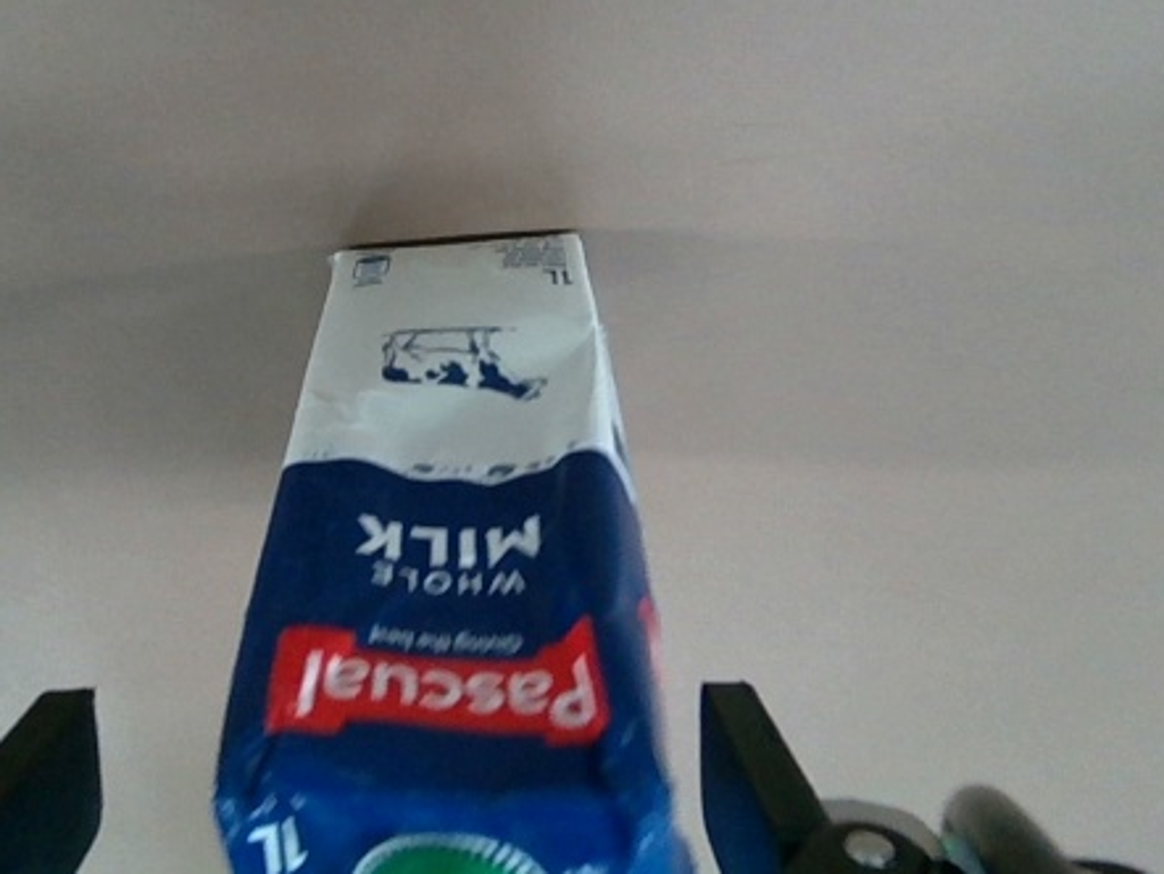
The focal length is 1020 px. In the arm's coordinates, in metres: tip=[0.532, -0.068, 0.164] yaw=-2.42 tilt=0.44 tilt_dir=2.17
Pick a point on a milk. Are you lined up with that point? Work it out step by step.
Milk: pixel (456, 567)
Where the gripper would land: (433, 437)
Gap right in the picture ≈ 0.007 m
Gap up in the picture ≈ -0.005 m
Picture right, in the arm's axes = (cos(yaw), sin(yaw)) = (cos(-2.42), sin(-2.42)) = (-0.751, -0.661)
Picture up, in the arm's axes = (-sin(yaw), cos(yaw)) = (0.661, -0.751)
Move = gap right × picture right + gap up × picture up = 0.007 × (-0.751, -0.661) + (-0.005) × (0.661, -0.751) = (-0.009, -0.001) m
New position = tip + move = (0.532, -0.068) + (-0.009, -0.001) = (0.523, -0.069) m
Length of the move = √((-0.009)² + (-0.001)²) = 0.009 m
Lined up (within 0.02 m)? 0.009 < 0.02, so yes
